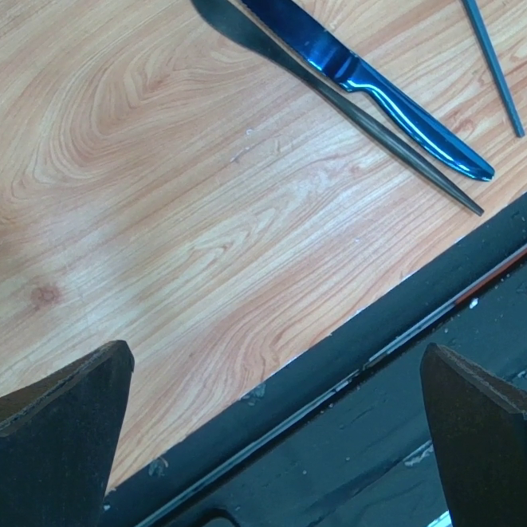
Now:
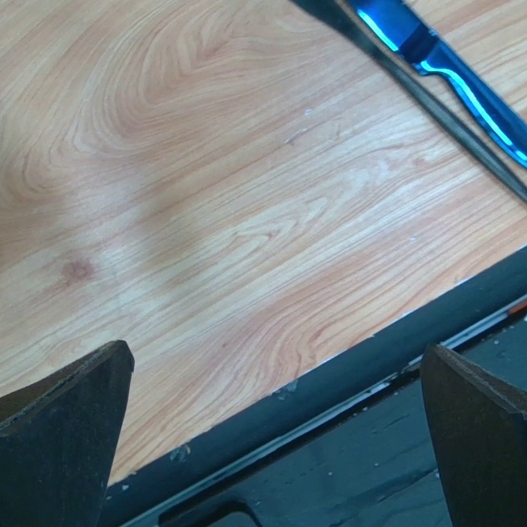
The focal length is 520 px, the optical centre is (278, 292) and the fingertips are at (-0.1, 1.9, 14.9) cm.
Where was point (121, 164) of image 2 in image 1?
[80, 192]
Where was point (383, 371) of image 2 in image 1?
[345, 368]
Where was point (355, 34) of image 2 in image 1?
[285, 60]
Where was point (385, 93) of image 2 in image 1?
[317, 111]
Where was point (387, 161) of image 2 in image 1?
[325, 171]
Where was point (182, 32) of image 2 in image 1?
[128, 68]
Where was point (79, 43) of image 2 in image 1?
[33, 85]
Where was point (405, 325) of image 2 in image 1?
[360, 322]
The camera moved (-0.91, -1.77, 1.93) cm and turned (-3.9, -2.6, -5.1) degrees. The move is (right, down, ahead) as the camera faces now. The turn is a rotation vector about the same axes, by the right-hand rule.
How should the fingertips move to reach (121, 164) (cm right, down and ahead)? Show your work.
Same point in image 1: (80, 192)
Lens distortion: small
With the camera's turn undone = (80, 192) rotated by (3.9, 2.6, 5.1) degrees = (115, 140)
Disparity in y = 140 - 164 = -24 px
Pixels from centre = 140 - 292 = -152 px
Depth = (focal length × move down - pixels from centre × move ahead) / disparity = (520 × (-1.77) - (-152) × 1.93) / (-24) = (-920.4 - (-293.36)) / (-24) = -627.04 / (-24) = 26.1 cm
Right of the camera = (x - centre x) × depth / focal length = (121 - 278) × 26.1 / 520 = -7.9 cm
Down from the camera = (y - centre y) × depth / focal length = (164 - 292) × 26.1 / 520 = -6.4 cm
Offset = (right, down, depth) - fingertips = (-7.9, -6.4, 26.1) - (-0.1, 1.9, 14.9) = (-7.8, -8.3, 11.2) cm
Would the fingertips close on that exact spot? no
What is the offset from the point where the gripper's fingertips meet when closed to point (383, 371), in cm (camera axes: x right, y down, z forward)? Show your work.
Same point in image 1: (345, 368)
Lens distortion: small
With the camera's turn undone = (345, 368) rotated by (3.9, 2.6, 5.1) degrees = (363, 339)
Disparity in y = 339 - 371 = -32 px
Pixels from centre = 339 - 292 = 47 px
Depth = (focal length × move down - pixels from centre × move ahead) / disparity = (520 × (-1.77) - 47 × 1.93) / (-32) = (-920.4 - 90.71) / (-32) = -1011.11 / (-32) = 31.6 cm
Right of the camera = (x - centre x) × depth / focal length = (383 - 278) × 31.6 / 520 = 6.4 cm
Down from the camera = (y - centre y) × depth / focal length = (371 - 292) × 31.6 / 520 = 4.8 cm
Offset = (right, down, depth) - fingertips = (6.4, 4.8, 31.6) - (-0.1, 1.9, 14.9) = (6.5, 2.9, 16.7) cm
Would the fingertips close on that exact spot? no
